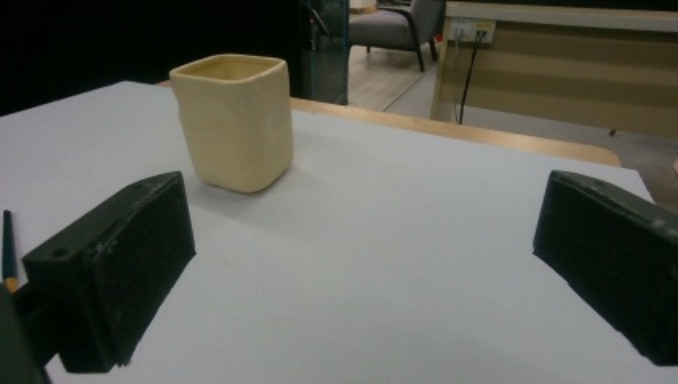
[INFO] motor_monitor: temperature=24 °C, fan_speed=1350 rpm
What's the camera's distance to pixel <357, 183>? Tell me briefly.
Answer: In camera coordinates, pixel <357, 183> has a depth of 14.1 inches.
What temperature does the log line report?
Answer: The log line reports a temperature of 24 °C.
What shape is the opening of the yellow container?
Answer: A square with rounded corners
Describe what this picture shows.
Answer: A pale yellow cup-like container stands on a white-covered table between two dark gripper fingers, with a chair and a power outlet in the background.
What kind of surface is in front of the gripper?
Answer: It is a table with a plain white covering and a light wooden edge.
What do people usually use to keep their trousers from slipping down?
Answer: A belt
